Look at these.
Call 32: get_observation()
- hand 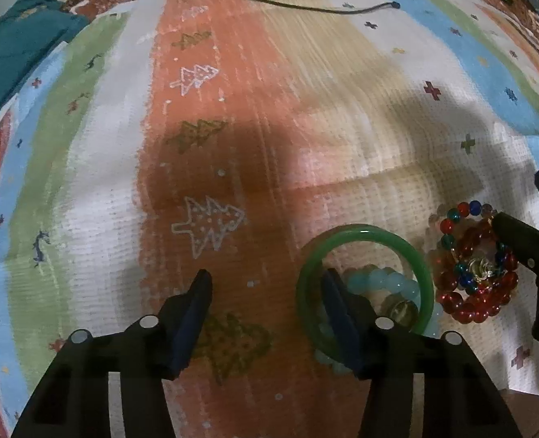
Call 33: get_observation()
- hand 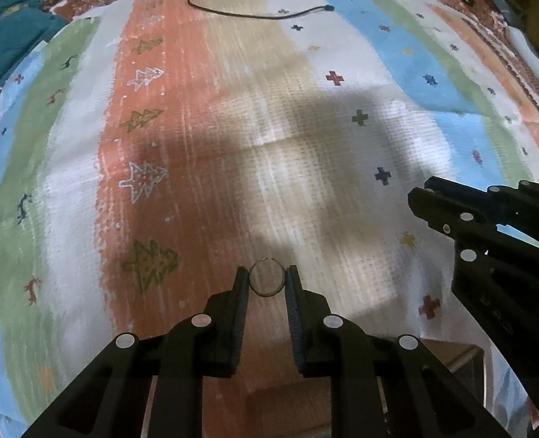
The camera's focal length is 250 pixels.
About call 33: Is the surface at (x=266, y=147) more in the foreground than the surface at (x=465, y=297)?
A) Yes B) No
B)
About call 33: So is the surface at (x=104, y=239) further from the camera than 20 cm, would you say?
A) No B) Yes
A)
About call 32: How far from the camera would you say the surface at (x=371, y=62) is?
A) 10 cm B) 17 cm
B)
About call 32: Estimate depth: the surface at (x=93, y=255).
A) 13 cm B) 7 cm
A)
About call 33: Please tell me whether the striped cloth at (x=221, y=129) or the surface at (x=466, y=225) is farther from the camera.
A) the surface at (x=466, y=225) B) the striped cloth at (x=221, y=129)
B)
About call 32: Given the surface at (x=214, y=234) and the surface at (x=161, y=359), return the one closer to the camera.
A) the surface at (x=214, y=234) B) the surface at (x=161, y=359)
B)
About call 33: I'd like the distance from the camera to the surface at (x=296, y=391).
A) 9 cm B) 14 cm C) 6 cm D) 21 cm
B)
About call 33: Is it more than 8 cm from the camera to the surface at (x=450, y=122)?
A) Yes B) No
A)
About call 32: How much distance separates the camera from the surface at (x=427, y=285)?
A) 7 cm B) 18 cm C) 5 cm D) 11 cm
D)
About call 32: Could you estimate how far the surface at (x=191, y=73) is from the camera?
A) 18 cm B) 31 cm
A)
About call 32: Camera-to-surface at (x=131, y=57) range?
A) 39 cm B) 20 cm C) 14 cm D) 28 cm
B)
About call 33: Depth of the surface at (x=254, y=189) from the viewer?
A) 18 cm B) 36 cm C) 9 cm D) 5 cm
A)
